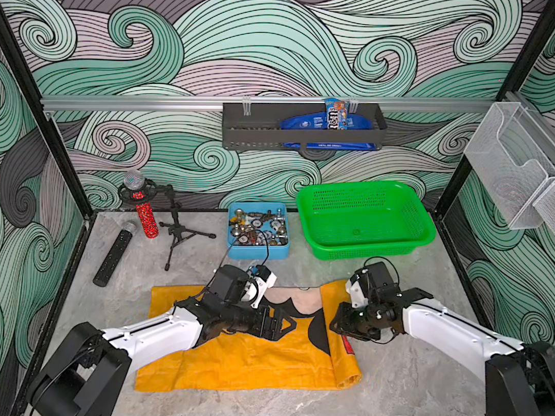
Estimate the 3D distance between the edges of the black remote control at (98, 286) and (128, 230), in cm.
18.9
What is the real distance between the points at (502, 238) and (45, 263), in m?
1.24
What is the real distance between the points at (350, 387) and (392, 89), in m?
0.75
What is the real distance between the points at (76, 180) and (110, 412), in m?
0.87
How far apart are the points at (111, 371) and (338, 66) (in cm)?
84.4
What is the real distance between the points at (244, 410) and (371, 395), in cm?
29.5
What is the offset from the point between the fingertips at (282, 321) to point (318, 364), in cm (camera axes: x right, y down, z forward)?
9.0, 11.3, 4.1
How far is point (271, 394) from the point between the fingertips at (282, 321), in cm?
17.2
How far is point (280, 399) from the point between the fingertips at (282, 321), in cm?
17.8
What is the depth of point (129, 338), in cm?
51.0
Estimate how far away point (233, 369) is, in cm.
88.7
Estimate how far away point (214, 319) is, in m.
0.66
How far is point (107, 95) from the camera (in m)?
0.97
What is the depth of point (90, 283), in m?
1.04
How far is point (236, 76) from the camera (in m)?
0.93
